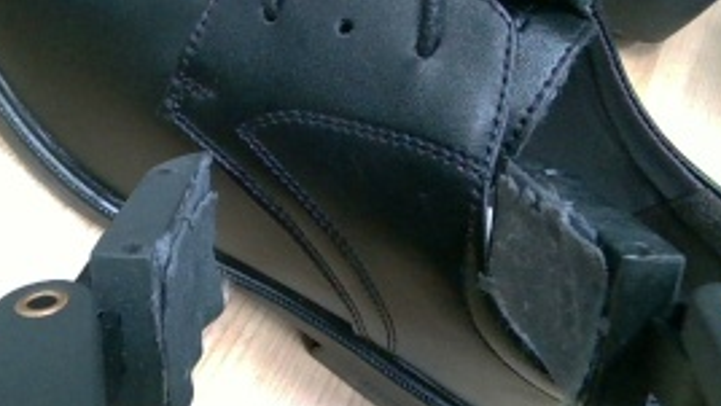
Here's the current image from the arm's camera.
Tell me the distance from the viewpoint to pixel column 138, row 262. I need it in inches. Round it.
3 in
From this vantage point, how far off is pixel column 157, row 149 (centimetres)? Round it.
14 cm
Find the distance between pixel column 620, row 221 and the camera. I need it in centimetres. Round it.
8 cm
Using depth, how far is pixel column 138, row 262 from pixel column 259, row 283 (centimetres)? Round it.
9 cm
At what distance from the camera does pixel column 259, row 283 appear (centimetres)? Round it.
16 cm
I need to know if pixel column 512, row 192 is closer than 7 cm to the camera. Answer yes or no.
No
